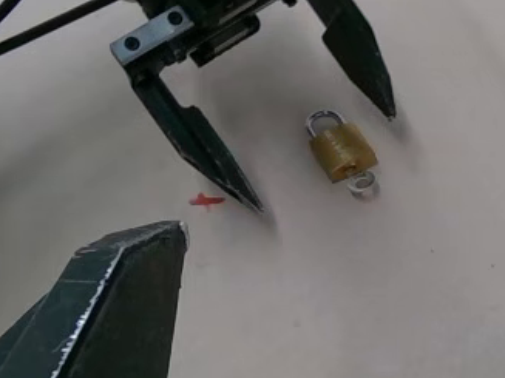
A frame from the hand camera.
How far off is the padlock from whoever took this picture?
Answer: 0.269 m
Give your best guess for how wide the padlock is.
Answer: 0.023 m
